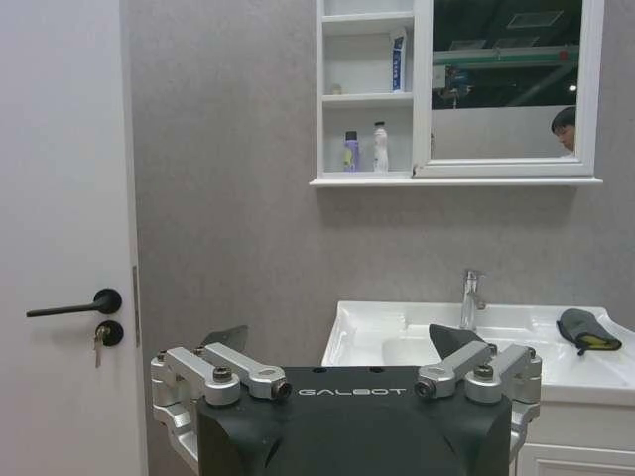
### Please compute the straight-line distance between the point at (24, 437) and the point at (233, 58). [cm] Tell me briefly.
Roughly 113.4 centimetres in a straight line.

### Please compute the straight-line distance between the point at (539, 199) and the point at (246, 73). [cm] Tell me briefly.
Roughly 98.5 centimetres in a straight line.

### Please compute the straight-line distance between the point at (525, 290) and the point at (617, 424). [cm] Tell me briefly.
Roughly 49.2 centimetres in a straight line.

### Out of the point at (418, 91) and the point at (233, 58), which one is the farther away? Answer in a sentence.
The point at (233, 58) is the farther one.

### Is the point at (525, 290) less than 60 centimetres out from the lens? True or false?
False.

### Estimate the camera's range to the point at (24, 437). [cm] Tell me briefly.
77.5 centimetres.

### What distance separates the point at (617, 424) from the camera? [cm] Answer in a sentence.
That's 75.4 centimetres.

